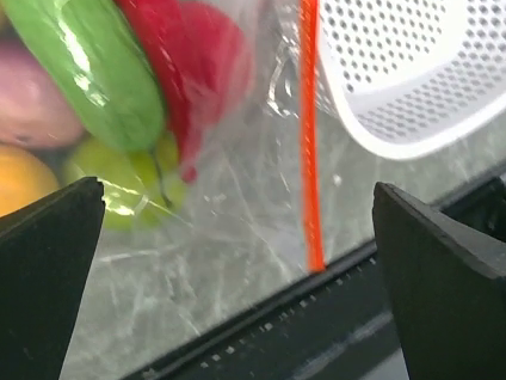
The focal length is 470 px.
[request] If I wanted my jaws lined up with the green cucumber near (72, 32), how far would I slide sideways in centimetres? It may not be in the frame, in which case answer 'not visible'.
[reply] 7.9 to the left
